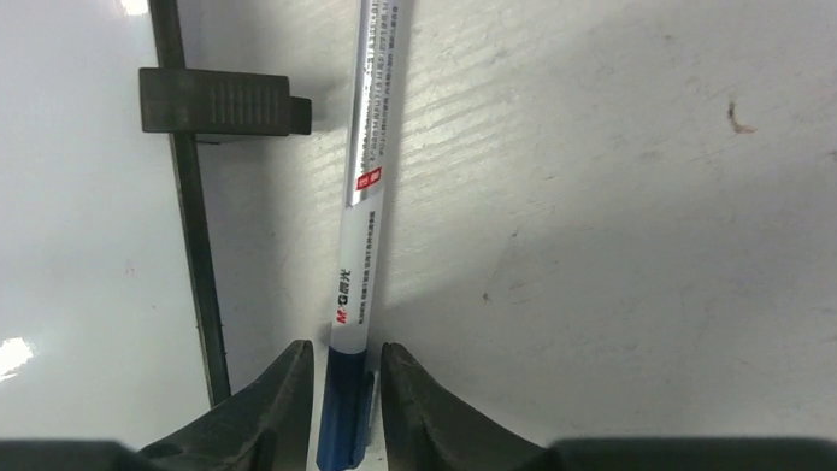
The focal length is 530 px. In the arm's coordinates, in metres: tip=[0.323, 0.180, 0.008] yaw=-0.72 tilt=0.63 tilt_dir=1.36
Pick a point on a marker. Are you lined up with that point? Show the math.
Marker: pixel (349, 383)
Where the gripper would land if it went straight down: (347, 351)
Offset right in the image ~ 0.002 m
Offset up in the image ~ -0.008 m
Image right, in the arm's axes = (cos(yaw), sin(yaw)) = (cos(-0.72), sin(-0.72)) = (0.752, -0.659)
Image up, in the arm's axes = (-sin(yaw), cos(yaw)) = (0.659, 0.752)
Move = offset right * image right + offset up * image up = 0.002 * (0.752, -0.659) + (-0.008) * (0.659, 0.752) = (-0.004, -0.007) m
New position = tip + move = (0.323, 0.180) + (-0.004, -0.007) = (0.319, 0.173) m
Distance to move = sqrt((-0.004)**2 + (-0.007)**2) = 0.008 m
Lined up (within 0.02 m)? 0.008 < 0.02, so yes
